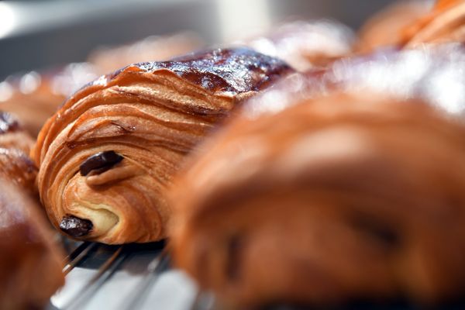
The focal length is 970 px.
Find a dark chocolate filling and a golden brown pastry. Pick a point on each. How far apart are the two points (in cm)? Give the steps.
Dark chocolate filling: pixel (233, 257), depth ≈ 25.9 cm
Golden brown pastry: pixel (139, 139), depth ≈ 34.7 cm
Offset across the image ≈ 4.7 cm
Depth offset = 34.7 - 25.9 = 8.8 cm
Straight-line distance = √(offset across the image² + depth offset²) = √(4.7² + 8.8²) = 10.0 cm
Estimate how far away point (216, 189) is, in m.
0.25
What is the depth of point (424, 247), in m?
0.24
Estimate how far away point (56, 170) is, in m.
0.36
